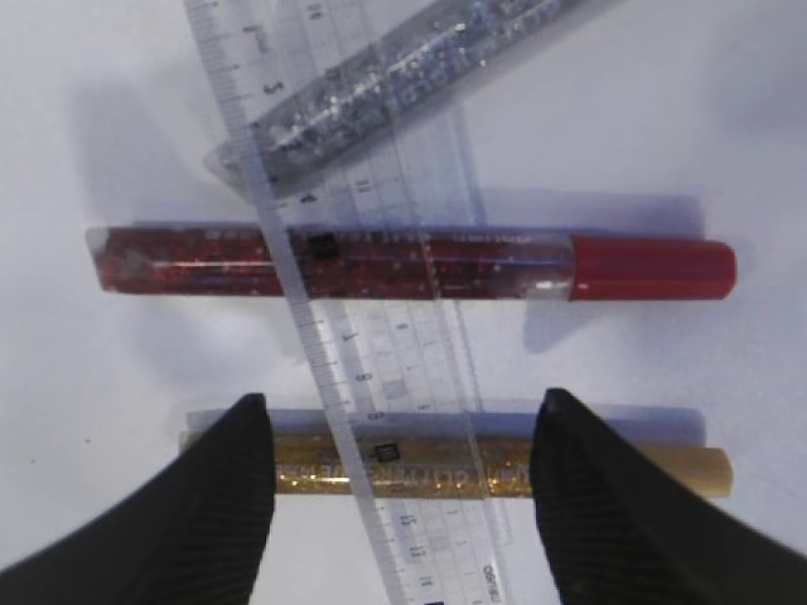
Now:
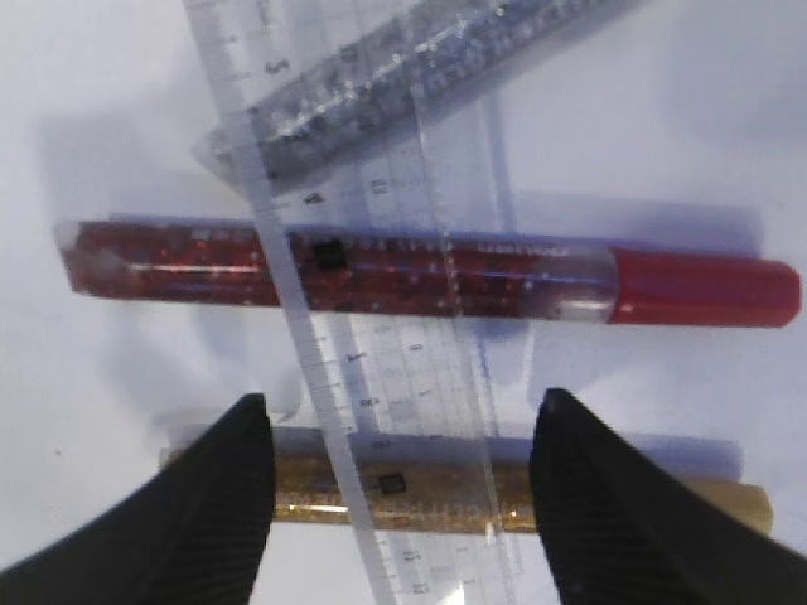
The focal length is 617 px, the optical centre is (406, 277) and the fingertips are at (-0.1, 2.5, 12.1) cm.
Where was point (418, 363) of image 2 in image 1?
[404, 341]
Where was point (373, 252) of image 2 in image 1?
[362, 244]
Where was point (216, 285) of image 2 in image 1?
[227, 278]
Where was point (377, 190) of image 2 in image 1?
[362, 189]
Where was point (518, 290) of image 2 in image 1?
[489, 273]
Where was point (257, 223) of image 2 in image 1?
[261, 222]
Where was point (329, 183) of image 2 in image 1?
[321, 184]
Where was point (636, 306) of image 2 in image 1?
[592, 284]
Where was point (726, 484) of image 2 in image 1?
[690, 449]
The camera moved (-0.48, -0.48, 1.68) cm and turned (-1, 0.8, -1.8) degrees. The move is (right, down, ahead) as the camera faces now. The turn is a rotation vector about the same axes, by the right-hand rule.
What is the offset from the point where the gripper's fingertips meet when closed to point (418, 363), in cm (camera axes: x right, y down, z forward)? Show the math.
Match in image 1: (404, 341)
Lens distortion: small
With the camera's turn undone = (404, 341) rotated by (1, -0.8, 1.8) degrees = (394, 330)
Shift in y = 330 - 363 = -33 px
Pixels from centre = 330 - 277 = 53 px
Depth = (focal length * move down - pixels from centre * move ahead) / shift = (617 * (-0.48) - 53 * 1.68) / (-33) = (-296.16 - 89.04) / (-33) = -385.2 / (-33) = 11.7 cm
Right of the camera = (x - centre x) * depth / focal length = (418 - 406) * 11.7 / 617 = 0.2 cm
Down from the camera = (y - centre y) * depth / focal length = (363 - 277) * 11.7 / 617 = 1.6 cm
From the fingertips = (right, down, depth) - fingertips = (0.2, 1.6, 11.7) - (-0.1, 2.5, 12.1) = (0.3, -0.9, -0.4) cm
Between the fingers? yes
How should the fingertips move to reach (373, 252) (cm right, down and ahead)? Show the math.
Match in image 1: (362, 244)
Lens distortion: small
With the camera's turn undone = (362, 244) rotated by (1, -0.8, 1.8) degrees = (355, 232)
Shift in y = 232 - 252 = -20 px
Pixels from centre = 232 - 277 = -45 px
Depth = (focal length * move down - pixels from centre * move ahead) / shift = (617 * (-0.48) - (-45) * 1.68) / (-20) = (-296.16 - (-75.6)) / (-20) = -220.56 / (-20) = 11.0 cm
Right of the camera = (x - centre x) * depth / focal length = (373 - 406) * 11.0 / 617 = -0.6 cm
Down from the camera = (y - centre y) * depth / focal length = (252 - 277) * 11.0 / 617 = -0.4 cm
From the fingertips = (right, down, depth) - fingertips = (-0.6, -0.4, 11.0) - (-0.1, 2.5, 12.1) = (-0.5, -2.9, -1.1) cm
Between the fingers? no
